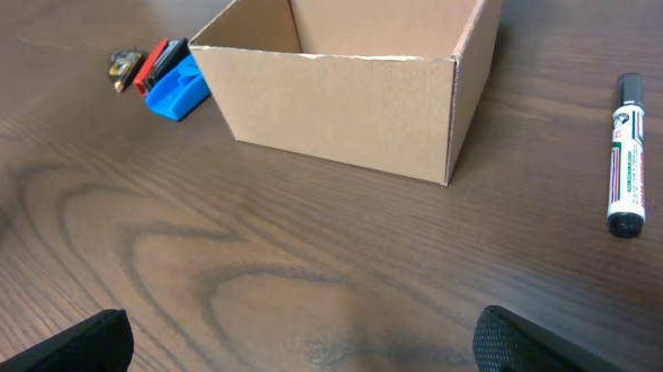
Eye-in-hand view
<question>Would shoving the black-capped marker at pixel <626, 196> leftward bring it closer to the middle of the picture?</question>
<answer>yes</answer>
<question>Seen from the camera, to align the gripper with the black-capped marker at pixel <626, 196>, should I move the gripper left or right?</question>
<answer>right</answer>
